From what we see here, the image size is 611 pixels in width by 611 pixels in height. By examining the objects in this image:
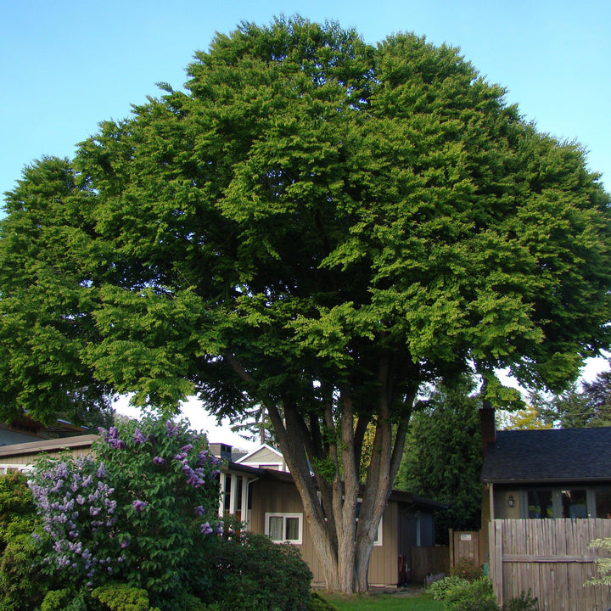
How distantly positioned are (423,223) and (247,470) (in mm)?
10149

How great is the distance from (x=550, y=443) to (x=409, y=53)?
13350 mm

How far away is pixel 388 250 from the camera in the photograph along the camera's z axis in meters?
14.4

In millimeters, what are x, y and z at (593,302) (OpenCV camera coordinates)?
(7453, -77, 16234)

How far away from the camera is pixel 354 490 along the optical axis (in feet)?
57.5

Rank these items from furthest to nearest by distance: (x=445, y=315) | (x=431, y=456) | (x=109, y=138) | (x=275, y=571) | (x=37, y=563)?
(x=431, y=456)
(x=109, y=138)
(x=445, y=315)
(x=275, y=571)
(x=37, y=563)

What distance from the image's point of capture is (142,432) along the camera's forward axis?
834 centimetres

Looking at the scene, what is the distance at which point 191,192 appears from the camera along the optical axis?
48.5 ft

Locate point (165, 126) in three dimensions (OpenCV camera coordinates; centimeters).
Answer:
(-355, -455, 1597)

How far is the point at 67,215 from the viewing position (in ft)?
57.2

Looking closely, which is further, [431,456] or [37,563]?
[431,456]

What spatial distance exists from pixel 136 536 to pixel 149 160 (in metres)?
10.6

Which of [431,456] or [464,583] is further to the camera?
[431,456]

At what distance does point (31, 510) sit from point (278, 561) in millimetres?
4025

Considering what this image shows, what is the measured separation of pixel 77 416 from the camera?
19609mm

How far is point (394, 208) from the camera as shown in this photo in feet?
49.2

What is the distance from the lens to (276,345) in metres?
15.9

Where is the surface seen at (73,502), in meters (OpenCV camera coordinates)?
(-2.71, 2.31, 7.33)

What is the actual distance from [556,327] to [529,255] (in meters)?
2.86

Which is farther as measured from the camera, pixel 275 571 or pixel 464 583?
pixel 464 583

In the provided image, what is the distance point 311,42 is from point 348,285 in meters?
7.15

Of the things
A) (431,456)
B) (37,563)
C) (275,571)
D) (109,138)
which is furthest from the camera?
(431,456)

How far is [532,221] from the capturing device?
50.8 ft
